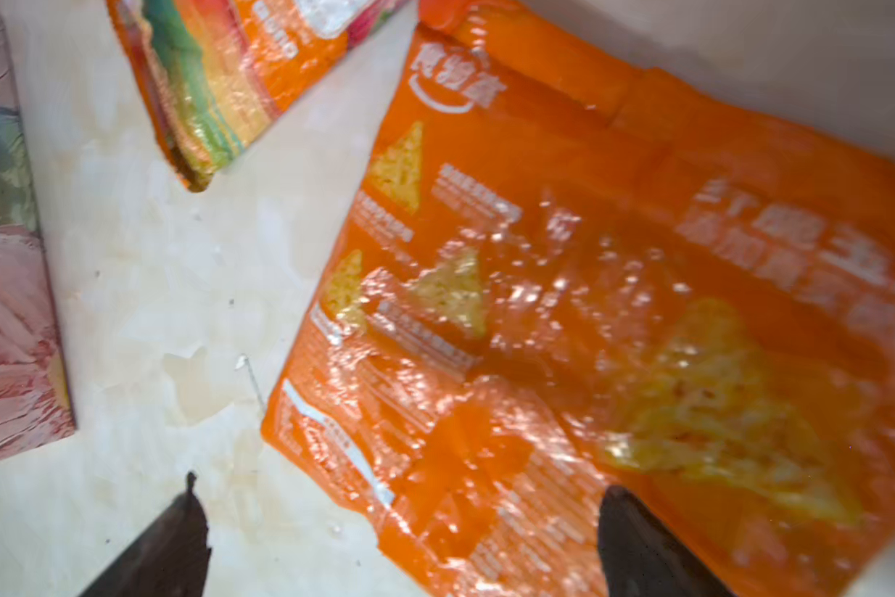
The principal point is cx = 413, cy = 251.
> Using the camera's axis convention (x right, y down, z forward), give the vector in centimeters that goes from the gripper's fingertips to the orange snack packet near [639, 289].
(4.7, -4.1, -0.1)
